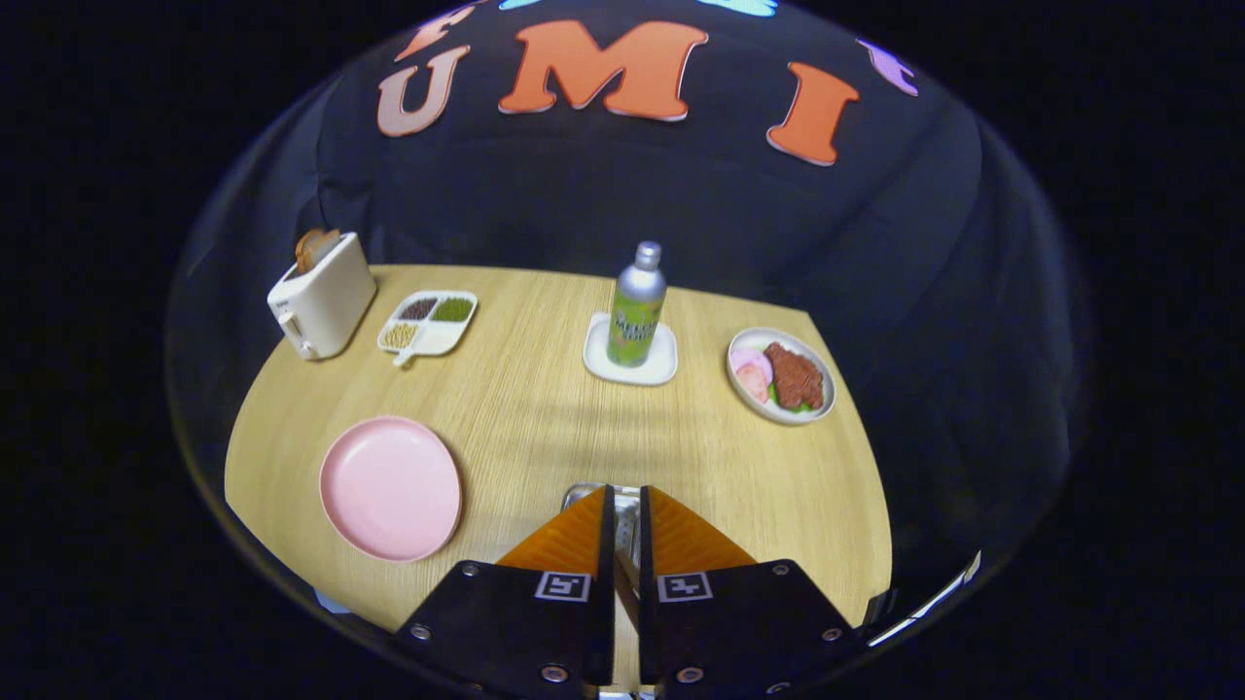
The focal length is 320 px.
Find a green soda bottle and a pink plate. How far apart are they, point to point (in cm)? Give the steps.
Green soda bottle: at (642, 280), depth ≈ 33.3 cm
Pink plate: at (391, 497), depth ≈ 25.2 cm
Gap across the image ≈ 39.5 cm
Depth gap = 33.3 − 25.2 = 8.1 cm
Total distance = √(gap across the image² + depth gap²) = √(39.5² + 8.1²) = 40.3 cm
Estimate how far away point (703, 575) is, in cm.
6.6
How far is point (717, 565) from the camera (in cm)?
7.6
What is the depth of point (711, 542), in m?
0.089
